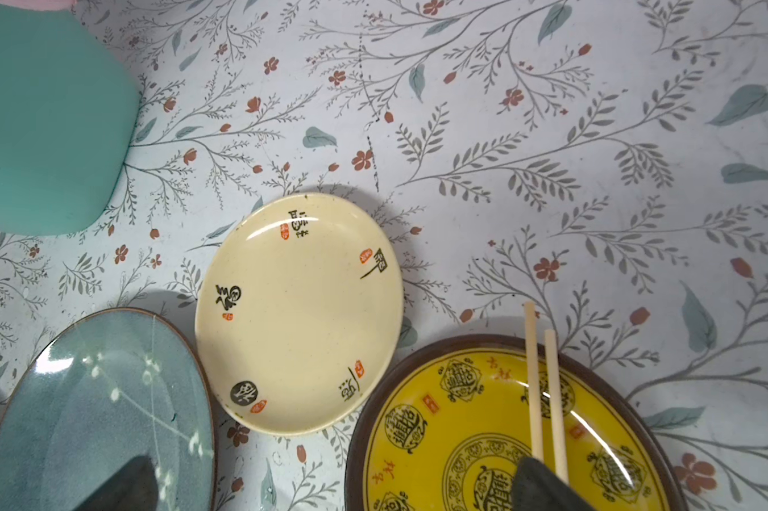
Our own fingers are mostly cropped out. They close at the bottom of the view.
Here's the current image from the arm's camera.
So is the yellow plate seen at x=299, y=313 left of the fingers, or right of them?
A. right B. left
B. left
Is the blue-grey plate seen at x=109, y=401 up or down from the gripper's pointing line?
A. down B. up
A. down
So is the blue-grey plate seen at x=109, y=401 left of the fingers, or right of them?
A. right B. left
B. left
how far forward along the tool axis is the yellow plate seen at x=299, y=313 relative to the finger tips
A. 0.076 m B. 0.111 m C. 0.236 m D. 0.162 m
D. 0.162 m
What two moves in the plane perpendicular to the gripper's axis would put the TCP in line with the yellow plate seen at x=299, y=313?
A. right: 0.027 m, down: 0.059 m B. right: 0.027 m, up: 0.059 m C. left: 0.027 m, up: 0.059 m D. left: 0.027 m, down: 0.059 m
D. left: 0.027 m, down: 0.059 m
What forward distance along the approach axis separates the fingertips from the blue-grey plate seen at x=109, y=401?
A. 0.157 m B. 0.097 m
A. 0.157 m
